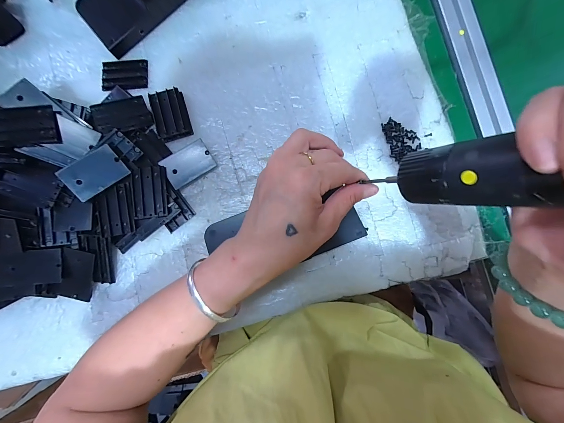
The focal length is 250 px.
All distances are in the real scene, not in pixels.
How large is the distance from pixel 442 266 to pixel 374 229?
0.088 metres

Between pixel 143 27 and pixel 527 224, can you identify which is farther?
pixel 143 27

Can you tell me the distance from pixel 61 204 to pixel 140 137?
0.352 feet

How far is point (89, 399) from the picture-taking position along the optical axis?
0.622ft

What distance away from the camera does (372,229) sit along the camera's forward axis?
293mm

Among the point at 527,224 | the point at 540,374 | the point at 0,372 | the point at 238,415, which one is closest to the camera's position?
the point at 527,224

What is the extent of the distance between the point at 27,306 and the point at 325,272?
1.106 feet

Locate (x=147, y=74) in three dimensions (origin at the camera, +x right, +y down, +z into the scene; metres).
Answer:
(-0.162, -0.165, 0.308)

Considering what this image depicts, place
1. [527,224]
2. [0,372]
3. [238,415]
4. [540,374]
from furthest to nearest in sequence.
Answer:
1. [0,372]
2. [540,374]
3. [238,415]
4. [527,224]

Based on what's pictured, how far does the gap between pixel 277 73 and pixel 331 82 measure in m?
0.065

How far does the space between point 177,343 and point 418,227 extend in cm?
26.9

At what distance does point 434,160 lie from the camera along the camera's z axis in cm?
13.8

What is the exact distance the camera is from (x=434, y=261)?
0.289 m

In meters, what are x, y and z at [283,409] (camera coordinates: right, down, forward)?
(0.001, 0.124, 0.160)

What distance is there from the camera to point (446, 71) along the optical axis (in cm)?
31.7

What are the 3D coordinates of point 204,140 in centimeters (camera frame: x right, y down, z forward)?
(-9.1, -8.3, 29.9)

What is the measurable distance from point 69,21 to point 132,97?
5.34 inches

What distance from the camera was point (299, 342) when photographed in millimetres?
201

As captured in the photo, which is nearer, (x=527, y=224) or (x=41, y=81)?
(x=527, y=224)

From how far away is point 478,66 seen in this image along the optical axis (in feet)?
1.037

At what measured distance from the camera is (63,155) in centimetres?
26.2

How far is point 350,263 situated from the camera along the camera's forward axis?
0.289 metres

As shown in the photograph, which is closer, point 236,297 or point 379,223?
point 236,297
